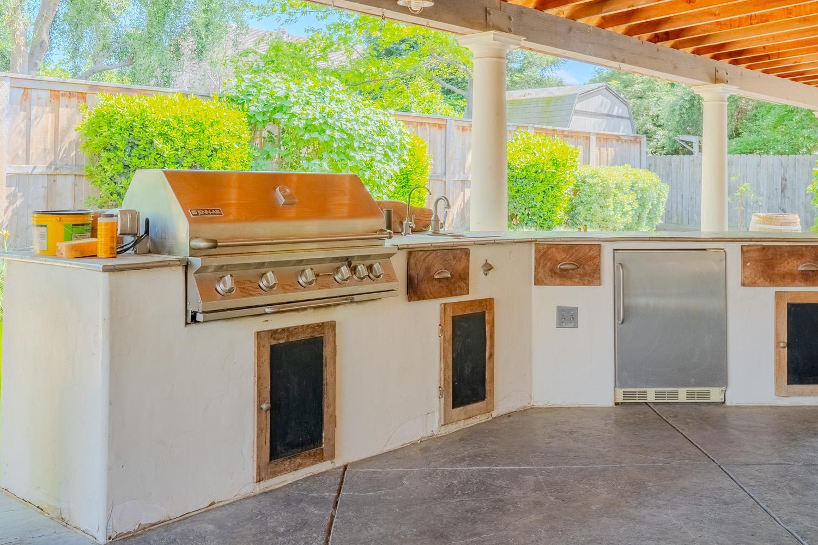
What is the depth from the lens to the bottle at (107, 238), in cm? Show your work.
Edges: (108, 214), (106, 258)
Actual size across the line of sight ≈ 15.9 cm
Apparent size = sqrt((108 - 106)^2 + (258 - 214)^2) = 44 px
Focal length ≈ 840 px
Distance from the camera = focal length * actual size / apparent size = 840 * 15.9 / 44 = 303.5 cm
